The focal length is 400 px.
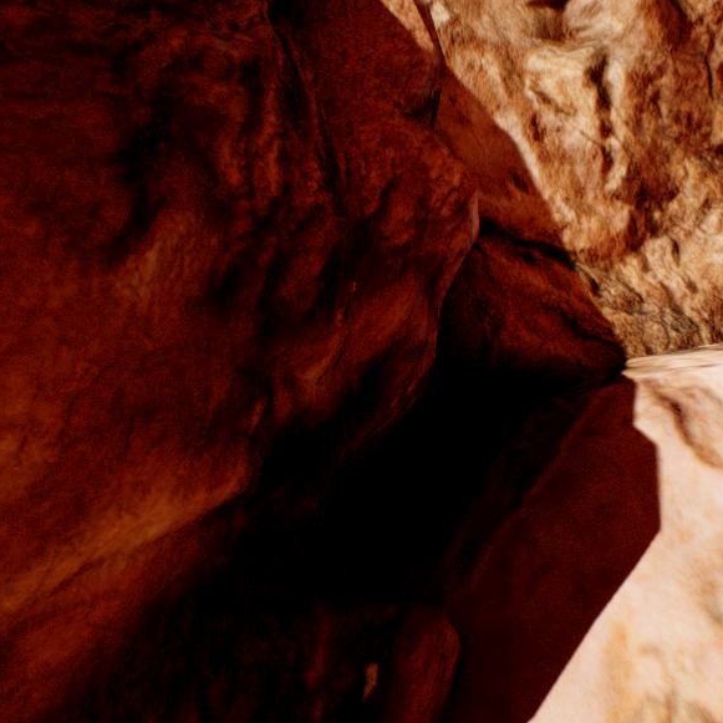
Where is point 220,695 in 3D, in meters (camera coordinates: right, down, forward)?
(-0.80, 1.91, 2.22)

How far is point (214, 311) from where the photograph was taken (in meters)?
2.82

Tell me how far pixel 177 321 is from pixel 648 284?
918cm

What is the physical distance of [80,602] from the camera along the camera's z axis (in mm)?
2261

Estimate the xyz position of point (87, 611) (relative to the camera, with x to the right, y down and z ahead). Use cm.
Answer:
(-161, 148, 230)

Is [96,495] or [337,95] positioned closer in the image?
[96,495]

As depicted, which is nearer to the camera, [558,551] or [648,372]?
[558,551]

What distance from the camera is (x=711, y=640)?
355 cm

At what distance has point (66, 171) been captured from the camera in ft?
6.24

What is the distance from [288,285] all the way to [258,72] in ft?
5.39

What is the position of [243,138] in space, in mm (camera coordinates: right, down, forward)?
(-867, -1633, 2998)

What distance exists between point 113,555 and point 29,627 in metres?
0.50

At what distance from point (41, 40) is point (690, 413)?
7.31m

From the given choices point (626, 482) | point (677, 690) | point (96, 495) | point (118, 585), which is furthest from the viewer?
point (626, 482)

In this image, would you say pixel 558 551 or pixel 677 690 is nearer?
pixel 677 690

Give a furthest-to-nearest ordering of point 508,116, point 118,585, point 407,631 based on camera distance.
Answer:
point 508,116, point 407,631, point 118,585

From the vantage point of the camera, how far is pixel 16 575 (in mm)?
1873

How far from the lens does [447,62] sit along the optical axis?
7490mm

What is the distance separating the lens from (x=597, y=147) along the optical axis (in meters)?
7.76

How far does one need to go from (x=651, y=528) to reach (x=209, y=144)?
5.71m

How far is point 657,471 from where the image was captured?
483 centimetres

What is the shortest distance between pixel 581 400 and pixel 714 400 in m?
1.60

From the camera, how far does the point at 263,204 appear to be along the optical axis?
3050mm
